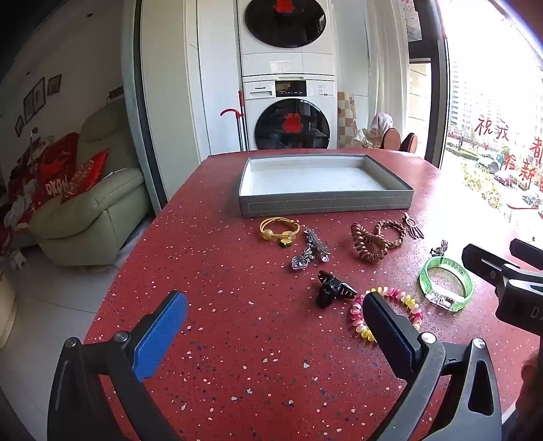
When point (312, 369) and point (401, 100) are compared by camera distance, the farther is point (401, 100).
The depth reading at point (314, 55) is 94.1 cm.
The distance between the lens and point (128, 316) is 17.7 cm.
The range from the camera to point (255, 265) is 23.5 cm.
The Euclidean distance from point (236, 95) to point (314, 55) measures 56.6 cm.
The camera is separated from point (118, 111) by 95.9 cm.
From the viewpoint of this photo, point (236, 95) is 110.4 cm away.
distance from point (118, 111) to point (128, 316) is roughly 151.6 cm
